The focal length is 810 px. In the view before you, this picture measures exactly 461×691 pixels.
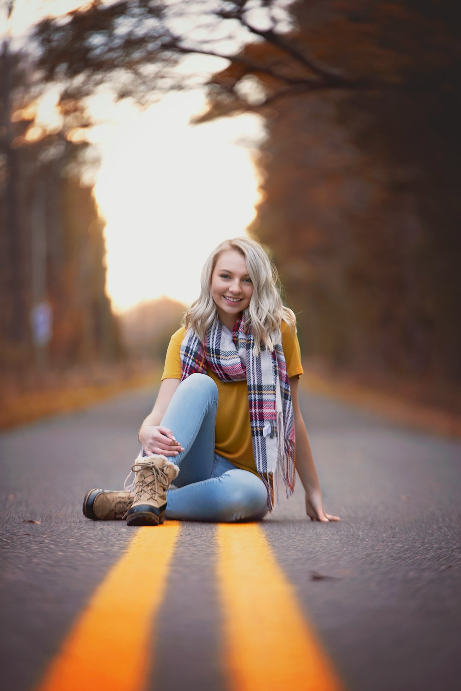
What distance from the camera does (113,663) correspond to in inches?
80.0

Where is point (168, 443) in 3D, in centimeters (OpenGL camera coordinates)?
(-28, -44, -367)

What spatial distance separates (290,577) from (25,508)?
86.3 inches

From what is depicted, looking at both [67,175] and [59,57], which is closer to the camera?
[59,57]

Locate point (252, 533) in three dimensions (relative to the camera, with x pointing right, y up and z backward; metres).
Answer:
(0.10, -0.87, -3.79)

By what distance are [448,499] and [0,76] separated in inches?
387

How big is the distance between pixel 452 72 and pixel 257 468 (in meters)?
7.72

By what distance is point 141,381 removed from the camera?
43.2 m

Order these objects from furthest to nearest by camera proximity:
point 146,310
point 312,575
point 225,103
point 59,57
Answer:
point 146,310 > point 225,103 > point 59,57 > point 312,575

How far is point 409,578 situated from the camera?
2.92 meters

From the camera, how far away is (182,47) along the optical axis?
884 cm

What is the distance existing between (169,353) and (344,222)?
2027 cm

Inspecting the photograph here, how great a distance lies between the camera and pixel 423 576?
2949mm

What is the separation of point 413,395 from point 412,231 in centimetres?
445

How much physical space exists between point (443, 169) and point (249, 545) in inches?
439

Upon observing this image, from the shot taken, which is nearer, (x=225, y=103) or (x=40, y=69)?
(x=40, y=69)

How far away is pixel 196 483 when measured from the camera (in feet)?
13.1

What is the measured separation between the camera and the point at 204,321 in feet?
13.6

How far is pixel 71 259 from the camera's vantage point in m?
32.4

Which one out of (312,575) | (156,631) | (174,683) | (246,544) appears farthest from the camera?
(246,544)

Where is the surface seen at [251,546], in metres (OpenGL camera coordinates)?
(0.09, -0.85, -3.45)

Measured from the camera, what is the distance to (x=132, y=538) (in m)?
3.52

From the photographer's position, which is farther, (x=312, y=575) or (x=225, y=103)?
(x=225, y=103)
